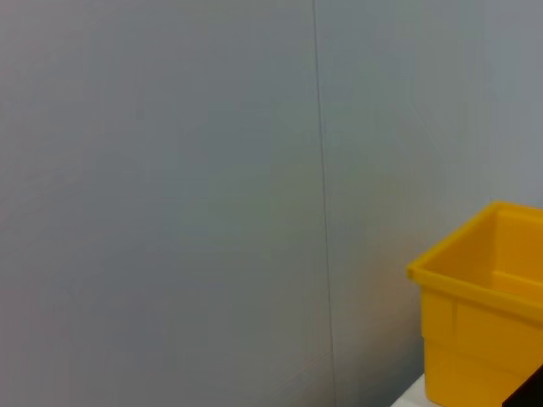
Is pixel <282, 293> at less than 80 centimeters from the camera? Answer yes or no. Yes.
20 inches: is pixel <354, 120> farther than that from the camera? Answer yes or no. No.
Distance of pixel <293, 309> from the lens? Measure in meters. 0.408 meters.
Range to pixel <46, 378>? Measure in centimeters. 29.5 centimeters.
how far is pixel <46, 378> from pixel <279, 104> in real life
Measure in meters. 0.196 meters.
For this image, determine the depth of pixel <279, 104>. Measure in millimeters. 354 millimeters.
